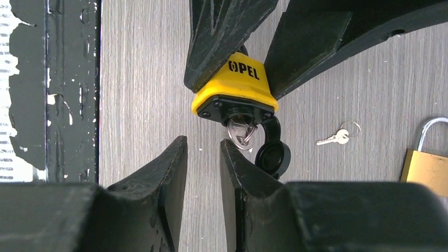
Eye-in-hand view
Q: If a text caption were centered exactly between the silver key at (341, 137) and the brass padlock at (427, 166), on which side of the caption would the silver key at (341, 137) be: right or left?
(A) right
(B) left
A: B
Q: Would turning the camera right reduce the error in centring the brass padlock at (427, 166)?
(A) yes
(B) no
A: A
